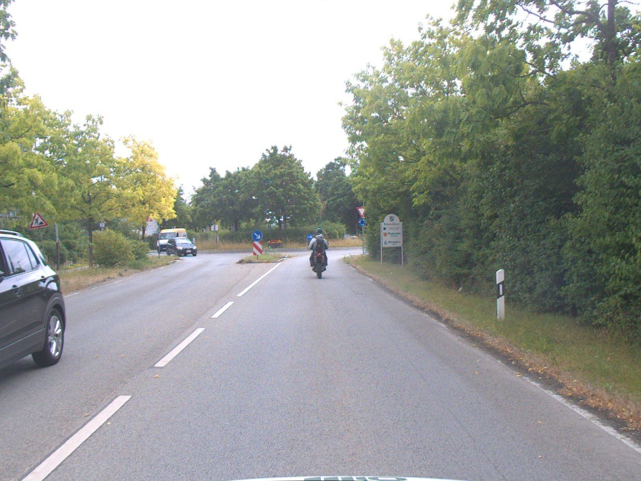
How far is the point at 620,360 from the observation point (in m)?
7.84

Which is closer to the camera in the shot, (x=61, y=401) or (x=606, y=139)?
(x=61, y=401)

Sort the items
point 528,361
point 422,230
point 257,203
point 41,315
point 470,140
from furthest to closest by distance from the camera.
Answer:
point 257,203, point 422,230, point 470,140, point 528,361, point 41,315

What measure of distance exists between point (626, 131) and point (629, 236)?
1.36m

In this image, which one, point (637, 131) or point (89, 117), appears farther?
point (89, 117)

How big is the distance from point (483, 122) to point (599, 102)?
193cm

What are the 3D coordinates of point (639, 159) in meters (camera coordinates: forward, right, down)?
(8.43, 4.16, -1.01)

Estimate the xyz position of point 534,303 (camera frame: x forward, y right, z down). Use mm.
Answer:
(12885, 4267, 1186)

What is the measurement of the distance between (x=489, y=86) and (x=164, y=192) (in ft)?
97.4

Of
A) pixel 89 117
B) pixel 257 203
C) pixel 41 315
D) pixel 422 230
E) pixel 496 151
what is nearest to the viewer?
pixel 41 315

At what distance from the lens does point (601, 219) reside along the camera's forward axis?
9.80 metres

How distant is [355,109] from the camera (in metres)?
21.4

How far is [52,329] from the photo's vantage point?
24.9 feet

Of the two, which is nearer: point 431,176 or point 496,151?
point 496,151

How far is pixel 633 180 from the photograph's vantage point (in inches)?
334

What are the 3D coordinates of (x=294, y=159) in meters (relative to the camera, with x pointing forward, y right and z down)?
(64.41, -2.58, -7.67)

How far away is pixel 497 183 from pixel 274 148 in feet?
167

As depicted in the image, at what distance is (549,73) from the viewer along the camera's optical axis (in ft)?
38.4

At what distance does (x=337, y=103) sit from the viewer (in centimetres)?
2267

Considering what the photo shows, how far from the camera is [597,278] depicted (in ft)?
33.5

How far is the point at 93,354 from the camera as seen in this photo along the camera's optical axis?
326 inches

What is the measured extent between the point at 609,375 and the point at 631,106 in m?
3.73

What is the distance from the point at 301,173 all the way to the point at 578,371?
57.2m
